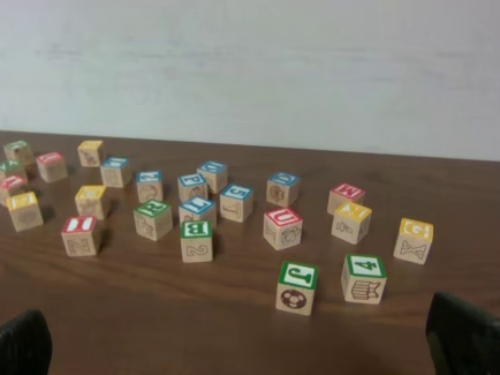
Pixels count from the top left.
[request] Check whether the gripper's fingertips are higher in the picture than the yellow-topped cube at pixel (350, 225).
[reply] No.
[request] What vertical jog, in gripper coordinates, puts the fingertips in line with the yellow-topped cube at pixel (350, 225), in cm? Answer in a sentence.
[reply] In the gripper frame, the vertical correction needed to align with the yellow-topped cube at pixel (350, 225) is 11.6 cm down.
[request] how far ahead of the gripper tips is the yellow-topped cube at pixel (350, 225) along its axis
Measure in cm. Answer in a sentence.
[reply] Measured along the approach axis, the fingertips are short of the yellow-topped cube at pixel (350, 225) by 27.4 cm.
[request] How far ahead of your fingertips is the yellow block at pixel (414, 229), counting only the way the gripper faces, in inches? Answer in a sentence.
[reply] The remaining forward travel before the fingers are even with the yellow block at pixel (414, 229) is 10.0 in.
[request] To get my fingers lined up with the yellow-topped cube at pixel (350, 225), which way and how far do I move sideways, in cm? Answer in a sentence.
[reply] The off-center distance of the yellow-topped cube at pixel (350, 225) from the gripper centerline is 12.7 cm to the right.
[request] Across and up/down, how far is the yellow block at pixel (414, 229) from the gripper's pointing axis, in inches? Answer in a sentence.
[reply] The alignment correction needed for the yellow block at pixel (414, 229) in the tool frame is 7.2 in to the right and 4.3 in down.
